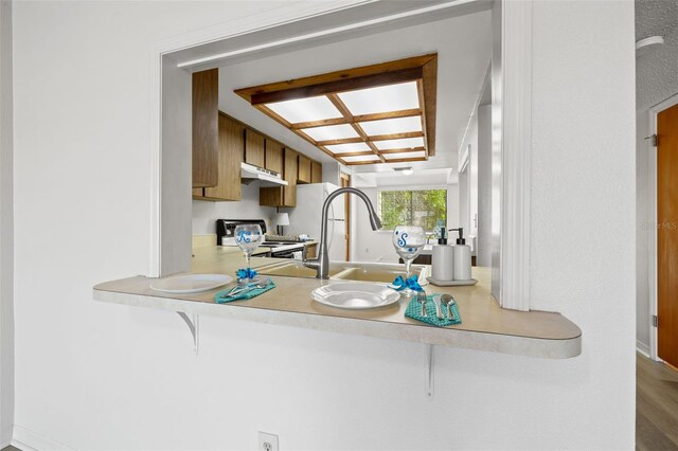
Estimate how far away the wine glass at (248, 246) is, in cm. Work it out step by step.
Endpoints: (248, 224), (248, 284)
Actual span ≈ 23.3 cm
Span in pixels = 284 - 224 = 60 px
Focal length ≈ 300 px
Depth = focal length × actual span / span in pixels = 300 × 23.3 / 60 = 116.5 cm
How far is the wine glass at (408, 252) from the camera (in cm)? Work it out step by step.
Endpoints: (409, 225), (409, 292)
Actual span ≈ 23.3 cm
Span in pixels = 292 - 225 = 67 px
Depth = focal length × actual span / span in pixels = 300 × 23.3 / 67 = 104.3 cm
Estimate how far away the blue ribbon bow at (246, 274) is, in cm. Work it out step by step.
Endpoints: (236, 274), (257, 273)
Actual span ≈ 7.8 cm
Span in pixels = √((257 - 236)² + (274 - 273)²) = 21 px
Depth = focal length × actual span / span in pixels = 300 × 7.8 / 21 = 111.4 cm
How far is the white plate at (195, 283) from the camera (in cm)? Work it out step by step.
Endpoints: (149, 286), (232, 281)
Actual span ≈ 30.0 cm
Span in pixels = √((232 - 149)² + (286 - 281)²) = 83 px
Depth = focal length × actual span / span in pixels = 300 × 30.0 / 83 = 108.4 cm
